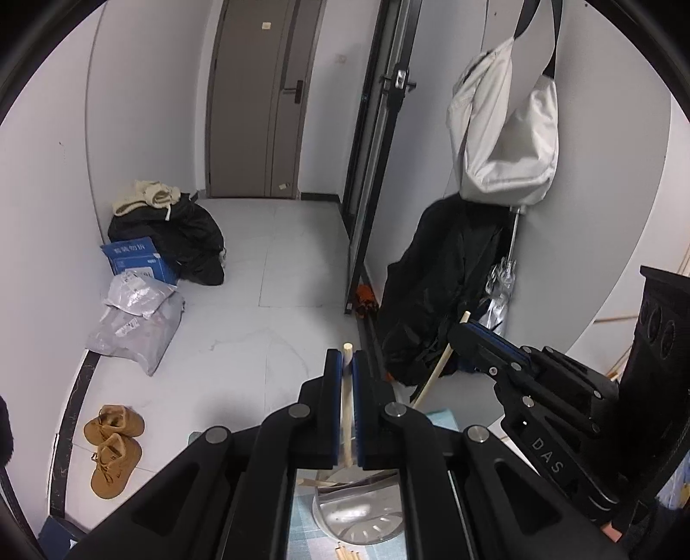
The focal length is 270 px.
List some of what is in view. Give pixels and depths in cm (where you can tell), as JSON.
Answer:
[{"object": "metal cup", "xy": [358, 513], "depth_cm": 26.1}, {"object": "checked cloth", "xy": [302, 521]}]

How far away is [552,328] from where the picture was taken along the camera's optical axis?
33.7 cm

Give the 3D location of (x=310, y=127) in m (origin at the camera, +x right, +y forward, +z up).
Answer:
(-0.284, 1.877, 1.374)

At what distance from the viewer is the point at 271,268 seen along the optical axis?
1408 mm

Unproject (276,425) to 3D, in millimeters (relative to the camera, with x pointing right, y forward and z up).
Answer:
(-20, 70, -39)

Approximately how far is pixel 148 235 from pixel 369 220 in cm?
87.2

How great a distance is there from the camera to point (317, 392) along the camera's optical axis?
0.088 m

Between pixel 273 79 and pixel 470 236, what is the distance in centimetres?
211.9

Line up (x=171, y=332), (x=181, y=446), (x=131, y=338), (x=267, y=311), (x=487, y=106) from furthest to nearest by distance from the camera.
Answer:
(x=267, y=311)
(x=171, y=332)
(x=131, y=338)
(x=181, y=446)
(x=487, y=106)

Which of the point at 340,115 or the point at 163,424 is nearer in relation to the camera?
the point at 163,424

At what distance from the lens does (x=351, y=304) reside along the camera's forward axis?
1.160 metres

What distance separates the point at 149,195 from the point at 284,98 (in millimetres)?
1452

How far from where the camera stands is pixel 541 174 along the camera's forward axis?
27.8 cm

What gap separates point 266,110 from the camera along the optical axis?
171.5cm

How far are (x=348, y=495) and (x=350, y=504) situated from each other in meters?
0.102

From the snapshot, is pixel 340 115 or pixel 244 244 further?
pixel 340 115

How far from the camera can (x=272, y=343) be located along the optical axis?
1015 millimetres

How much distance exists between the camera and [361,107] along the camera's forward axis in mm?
1593
